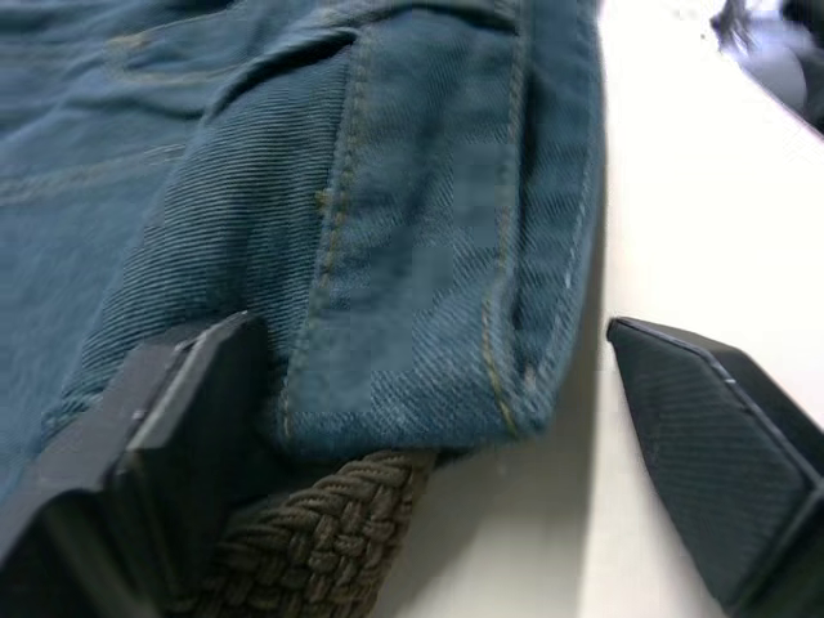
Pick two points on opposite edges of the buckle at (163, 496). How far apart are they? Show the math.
True size ≈ 2.5 cm
Edge pixels: (77, 420), (215, 542)
Size in pixels = sqrt((215 - 77)^2 + (542 - 420)^2) = 184 px
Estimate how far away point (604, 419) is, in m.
0.101
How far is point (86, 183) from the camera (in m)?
0.152
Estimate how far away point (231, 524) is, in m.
0.073
